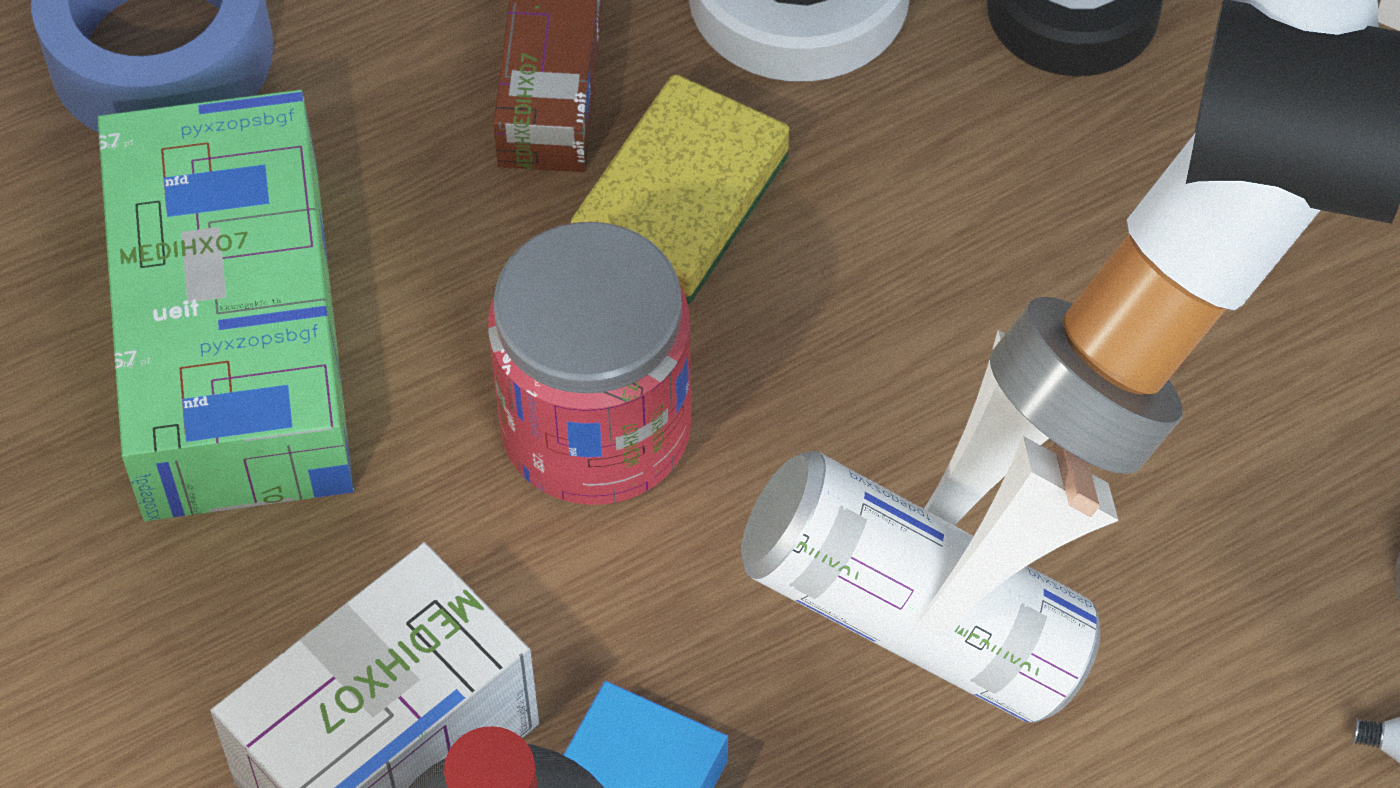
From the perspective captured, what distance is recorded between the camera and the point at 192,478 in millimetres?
1407

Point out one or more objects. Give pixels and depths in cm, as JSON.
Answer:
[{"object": "sponge", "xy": [690, 176], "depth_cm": 149.8}, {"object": "can", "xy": [897, 573], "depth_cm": 115.0}]

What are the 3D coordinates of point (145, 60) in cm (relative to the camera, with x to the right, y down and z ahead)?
(-26.7, -16.1, 150.8)

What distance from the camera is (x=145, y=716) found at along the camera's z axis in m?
1.386

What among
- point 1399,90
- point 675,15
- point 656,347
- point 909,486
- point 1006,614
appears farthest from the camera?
point 675,15

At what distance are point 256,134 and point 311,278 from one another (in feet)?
0.282

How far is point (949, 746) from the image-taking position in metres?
1.376

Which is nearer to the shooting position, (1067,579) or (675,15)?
(1067,579)

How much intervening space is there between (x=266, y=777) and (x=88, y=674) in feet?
0.460

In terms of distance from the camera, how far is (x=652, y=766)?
1341 millimetres

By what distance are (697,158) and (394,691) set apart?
33.4 centimetres

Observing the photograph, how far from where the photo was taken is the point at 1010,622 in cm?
116.5

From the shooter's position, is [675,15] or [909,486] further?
[675,15]

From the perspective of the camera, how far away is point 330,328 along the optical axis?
1433 millimetres

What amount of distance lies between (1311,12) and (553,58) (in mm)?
534

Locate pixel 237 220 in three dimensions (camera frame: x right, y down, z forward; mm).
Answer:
(-213, -80, 1443)

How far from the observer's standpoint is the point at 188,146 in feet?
4.803

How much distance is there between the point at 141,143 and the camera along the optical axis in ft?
4.806
